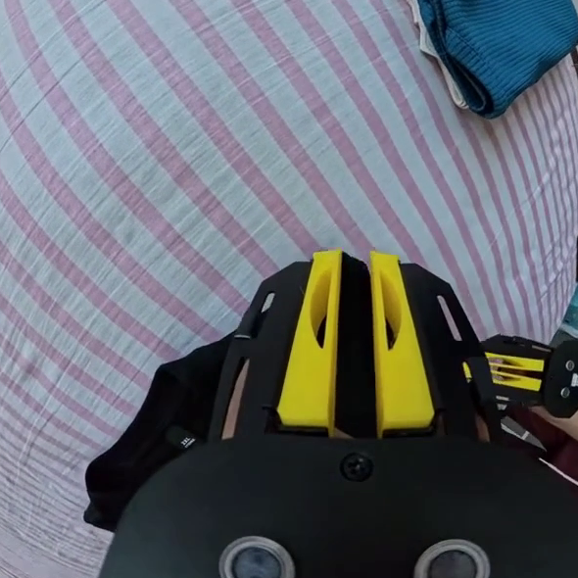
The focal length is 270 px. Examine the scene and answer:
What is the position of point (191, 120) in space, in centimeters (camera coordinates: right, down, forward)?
(-8.1, -12.5, 18.4)

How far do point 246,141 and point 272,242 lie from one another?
0.290ft

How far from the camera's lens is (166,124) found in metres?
0.179

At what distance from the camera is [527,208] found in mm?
323

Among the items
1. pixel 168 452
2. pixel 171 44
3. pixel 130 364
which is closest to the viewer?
pixel 171 44

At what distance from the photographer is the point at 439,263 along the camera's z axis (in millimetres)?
305

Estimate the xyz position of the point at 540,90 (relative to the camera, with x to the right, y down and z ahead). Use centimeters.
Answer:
(41.0, -33.1, 24.8)

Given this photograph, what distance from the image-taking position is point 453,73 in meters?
0.193

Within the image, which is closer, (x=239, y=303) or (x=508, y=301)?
(x=239, y=303)

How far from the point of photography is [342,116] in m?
0.213

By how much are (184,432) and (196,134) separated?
0.289 metres

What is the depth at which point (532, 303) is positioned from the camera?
0.421m

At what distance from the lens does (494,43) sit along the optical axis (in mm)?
160

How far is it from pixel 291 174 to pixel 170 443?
30.7 centimetres

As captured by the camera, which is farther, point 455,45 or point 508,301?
point 508,301

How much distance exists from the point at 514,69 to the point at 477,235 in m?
0.225

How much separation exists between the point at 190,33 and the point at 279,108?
0.329 feet

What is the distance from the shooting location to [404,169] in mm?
249

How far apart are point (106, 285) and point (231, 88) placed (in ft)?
0.617

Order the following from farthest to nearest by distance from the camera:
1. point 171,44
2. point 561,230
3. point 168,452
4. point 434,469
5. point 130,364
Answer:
point 561,230 → point 168,452 → point 130,364 → point 171,44 → point 434,469

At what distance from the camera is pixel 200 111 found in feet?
0.599

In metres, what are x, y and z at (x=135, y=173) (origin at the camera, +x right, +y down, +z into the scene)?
(-0.122, -0.083, 0.187)

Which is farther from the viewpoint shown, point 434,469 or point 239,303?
point 239,303
